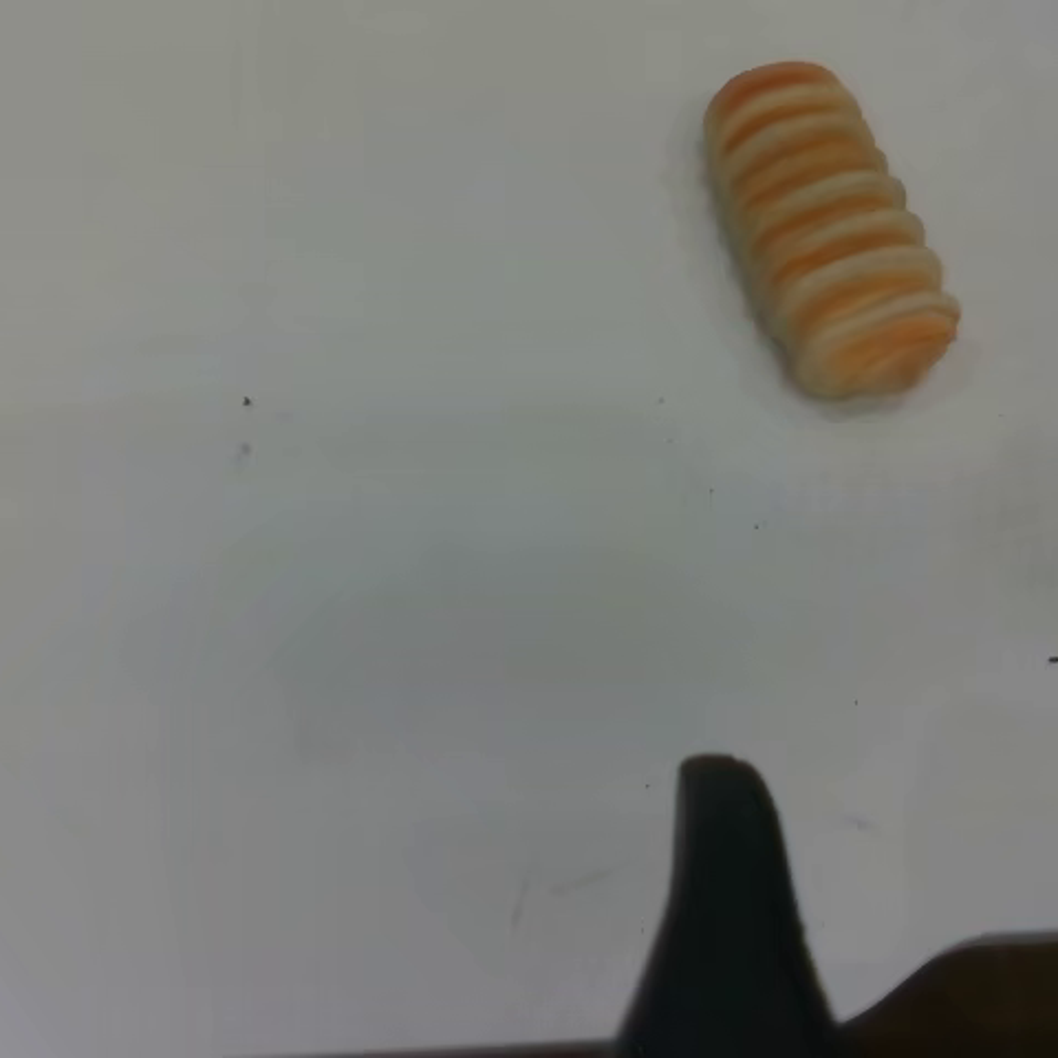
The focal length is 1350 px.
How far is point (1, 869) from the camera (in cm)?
43.0
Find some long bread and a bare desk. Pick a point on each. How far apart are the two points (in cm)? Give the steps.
Long bread: pixel (834, 232), depth: about 49.1 cm
Bare desk: pixel (243, 664), depth: about 46.0 cm
Gap across the image: about 25.9 cm
Depth gap = 49.1 - 46.0 = 3.1 cm
Straight-line distance = sqrt(gap across the image^2 + depth gap^2) = sqrt(25.9^2 + 3.1^2) = 26.1 cm
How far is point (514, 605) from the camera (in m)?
0.470
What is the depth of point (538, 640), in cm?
46.4
